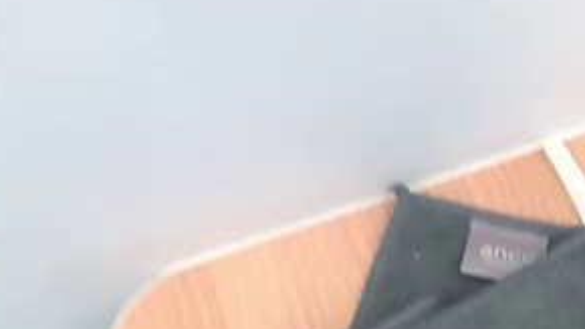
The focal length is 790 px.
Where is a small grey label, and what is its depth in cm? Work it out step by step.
Location: (507, 253)
Edges: (464, 245), (533, 261)
Span in pixels = √((533 − 464)² + (261 − 245)²) = 71 px
True span ≈ 3.2 cm
Distance from the camera = focal length × true span ÷ span in pixels = 790 × 3.2 ÷ 71 = 35.6 cm
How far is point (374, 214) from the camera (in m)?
0.381
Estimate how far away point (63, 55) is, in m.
0.212
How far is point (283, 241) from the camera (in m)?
0.385
